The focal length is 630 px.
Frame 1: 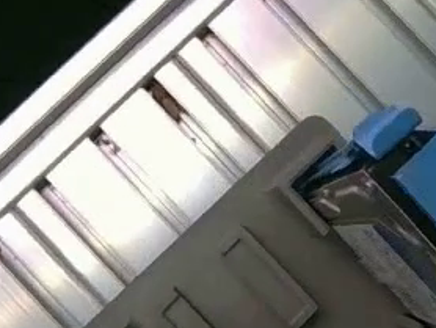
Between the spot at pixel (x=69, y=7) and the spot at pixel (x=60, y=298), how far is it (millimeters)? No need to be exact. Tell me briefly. 968 mm or so.
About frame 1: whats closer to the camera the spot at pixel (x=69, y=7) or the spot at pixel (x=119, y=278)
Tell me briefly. It looks like the spot at pixel (x=119, y=278) is nearer.
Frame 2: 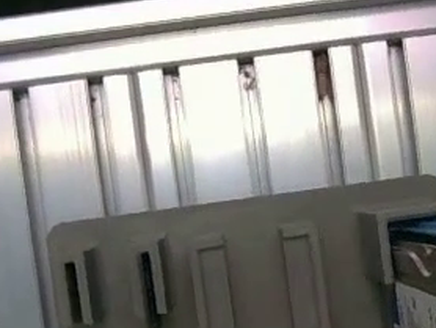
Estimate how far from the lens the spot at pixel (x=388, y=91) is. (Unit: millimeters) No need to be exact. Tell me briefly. Looks like 331 mm.
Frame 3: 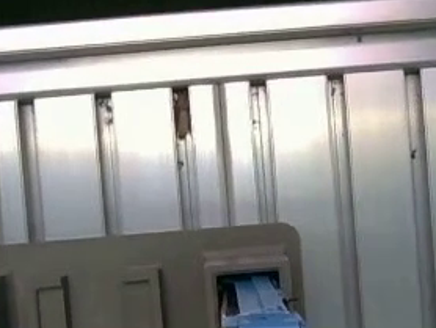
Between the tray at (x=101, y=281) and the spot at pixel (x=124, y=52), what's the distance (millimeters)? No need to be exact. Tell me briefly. ~118 mm
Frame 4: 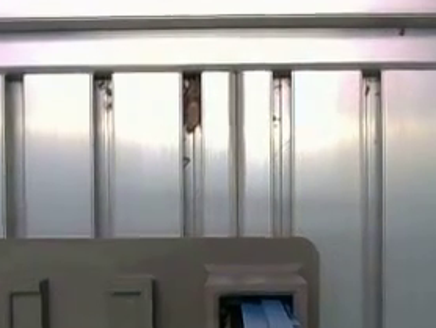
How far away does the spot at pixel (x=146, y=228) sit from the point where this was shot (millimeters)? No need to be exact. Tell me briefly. Maybe 278 mm.
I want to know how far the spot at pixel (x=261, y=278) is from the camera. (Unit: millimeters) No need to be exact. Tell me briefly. 240 mm.
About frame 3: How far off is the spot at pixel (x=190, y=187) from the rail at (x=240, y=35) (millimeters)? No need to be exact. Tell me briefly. I get 82 mm.
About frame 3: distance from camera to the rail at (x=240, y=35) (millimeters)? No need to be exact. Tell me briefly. Close to 324 mm.
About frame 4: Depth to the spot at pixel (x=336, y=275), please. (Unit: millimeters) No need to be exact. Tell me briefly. 275 mm.
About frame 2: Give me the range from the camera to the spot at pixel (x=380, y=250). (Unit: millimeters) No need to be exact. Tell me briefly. Depth: 285 mm.
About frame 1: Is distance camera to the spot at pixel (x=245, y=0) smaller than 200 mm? no
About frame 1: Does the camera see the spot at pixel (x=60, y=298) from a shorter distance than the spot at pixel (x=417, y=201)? no
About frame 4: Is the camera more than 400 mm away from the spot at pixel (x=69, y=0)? no
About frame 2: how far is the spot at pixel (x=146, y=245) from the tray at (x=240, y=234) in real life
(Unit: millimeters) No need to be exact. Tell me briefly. 50 mm or so.
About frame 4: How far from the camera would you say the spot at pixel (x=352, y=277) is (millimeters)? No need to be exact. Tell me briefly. About 275 mm from the camera.
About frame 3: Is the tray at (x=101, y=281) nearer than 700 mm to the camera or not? yes
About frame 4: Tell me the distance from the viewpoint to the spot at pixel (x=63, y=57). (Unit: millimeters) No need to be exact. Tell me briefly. 285 mm.
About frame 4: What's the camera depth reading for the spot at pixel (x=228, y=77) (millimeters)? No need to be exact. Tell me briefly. 281 mm or so.
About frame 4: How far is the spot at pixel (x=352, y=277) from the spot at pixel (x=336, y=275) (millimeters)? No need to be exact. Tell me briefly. ~7 mm
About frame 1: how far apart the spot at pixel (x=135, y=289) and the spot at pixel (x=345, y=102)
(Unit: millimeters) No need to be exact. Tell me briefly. I'd say 150 mm.
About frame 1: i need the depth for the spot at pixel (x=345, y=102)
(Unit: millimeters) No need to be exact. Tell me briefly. The spot at pixel (x=345, y=102) sits about 339 mm away.
